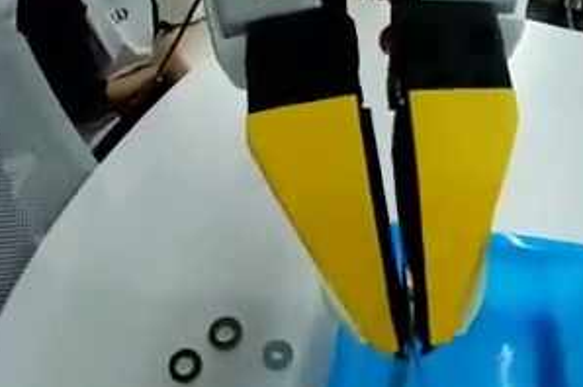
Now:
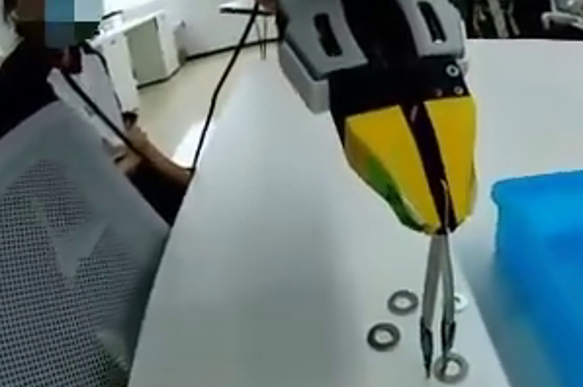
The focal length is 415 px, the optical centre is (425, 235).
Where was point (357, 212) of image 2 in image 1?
[257, 203]
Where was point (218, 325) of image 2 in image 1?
[76, 294]
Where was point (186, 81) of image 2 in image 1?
out of view
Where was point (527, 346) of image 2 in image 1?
out of view
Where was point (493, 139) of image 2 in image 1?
hidden
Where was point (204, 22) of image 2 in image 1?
out of view
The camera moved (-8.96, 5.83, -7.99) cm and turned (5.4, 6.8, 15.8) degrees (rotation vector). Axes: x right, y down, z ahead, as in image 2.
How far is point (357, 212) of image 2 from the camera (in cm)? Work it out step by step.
Match in image 1: (257, 203)
Lens distortion: too large to triangulate
Depth by eye ≈ 33.3 cm
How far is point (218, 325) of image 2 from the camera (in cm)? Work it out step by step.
Match in image 1: (76, 294)
Lens distortion: too large to triangulate
Depth by eye ≈ 24.0 cm
